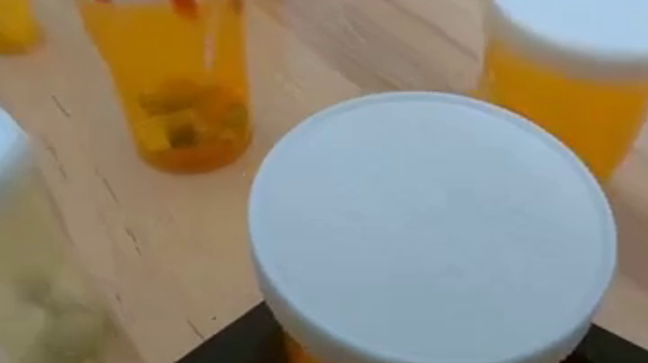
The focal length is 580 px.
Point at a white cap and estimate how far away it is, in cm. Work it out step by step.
Location: (434, 229)
Opposite edges: (254, 182), (597, 303)
Span in pixels = √((597 - 254)² + (303 - 182)²) = 364 px
Physical span ≈ 4.2 cm
Depth = focal length · physical span / span in pixels = 580 · 4.2 / 364 = 6.7 cm
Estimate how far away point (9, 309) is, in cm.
12.1
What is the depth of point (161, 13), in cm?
14.0
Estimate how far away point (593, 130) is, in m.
0.133
